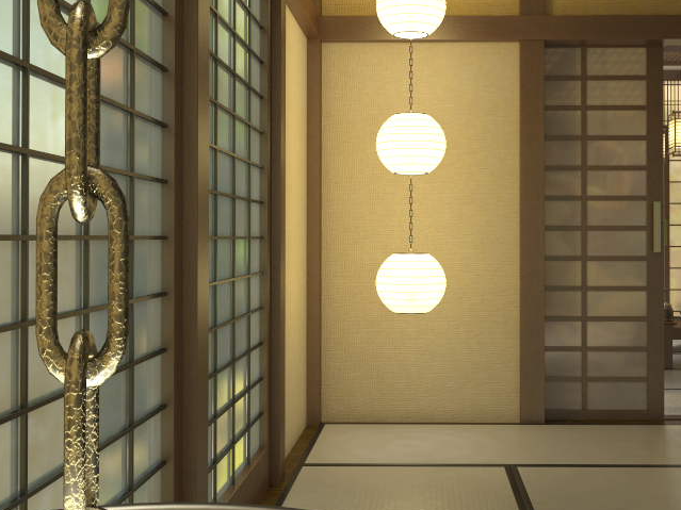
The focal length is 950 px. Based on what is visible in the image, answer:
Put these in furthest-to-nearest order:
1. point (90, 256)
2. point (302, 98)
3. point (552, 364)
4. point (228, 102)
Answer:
point (552, 364) > point (302, 98) > point (228, 102) > point (90, 256)

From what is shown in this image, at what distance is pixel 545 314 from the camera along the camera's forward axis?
5587 mm

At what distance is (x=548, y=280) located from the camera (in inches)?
220

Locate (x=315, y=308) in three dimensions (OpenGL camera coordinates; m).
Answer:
(-0.14, -0.31, -5.48)

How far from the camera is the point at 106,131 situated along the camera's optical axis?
2.11 m

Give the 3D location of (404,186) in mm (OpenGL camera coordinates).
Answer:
(376, 400, -5520)

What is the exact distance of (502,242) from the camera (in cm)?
547

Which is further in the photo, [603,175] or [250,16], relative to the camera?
[603,175]

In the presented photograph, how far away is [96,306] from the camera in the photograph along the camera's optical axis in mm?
2051

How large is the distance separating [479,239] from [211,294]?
104 inches

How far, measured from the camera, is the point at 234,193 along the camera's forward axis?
3.47 metres

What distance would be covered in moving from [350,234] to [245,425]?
2006 millimetres

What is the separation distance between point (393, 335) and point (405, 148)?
1.33 meters

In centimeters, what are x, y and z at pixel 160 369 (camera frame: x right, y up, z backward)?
(-47, -30, -256)

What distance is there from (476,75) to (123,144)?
3.58 meters

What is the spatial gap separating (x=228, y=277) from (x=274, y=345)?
2.71ft

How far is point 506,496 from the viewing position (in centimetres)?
389

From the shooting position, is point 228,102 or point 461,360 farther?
point 461,360

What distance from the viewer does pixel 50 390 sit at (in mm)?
1823

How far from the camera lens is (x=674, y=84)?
34.6 ft

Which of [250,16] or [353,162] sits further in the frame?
[353,162]

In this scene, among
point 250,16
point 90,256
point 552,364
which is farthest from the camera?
point 552,364

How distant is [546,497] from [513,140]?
231cm
